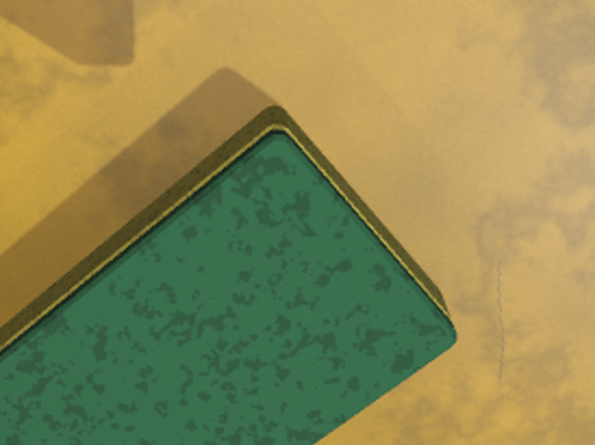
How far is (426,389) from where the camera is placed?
30.5 cm

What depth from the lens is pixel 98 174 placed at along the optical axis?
278mm

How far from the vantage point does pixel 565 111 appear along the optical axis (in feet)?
0.915

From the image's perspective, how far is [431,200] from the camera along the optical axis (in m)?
0.285

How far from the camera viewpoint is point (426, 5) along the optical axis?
26.8cm

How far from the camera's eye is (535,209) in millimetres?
288

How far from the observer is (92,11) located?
0.264 m

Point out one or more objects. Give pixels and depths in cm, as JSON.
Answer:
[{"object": "sponge", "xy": [207, 341], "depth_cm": 26.9}]

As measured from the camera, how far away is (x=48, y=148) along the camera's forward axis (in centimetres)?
27.5
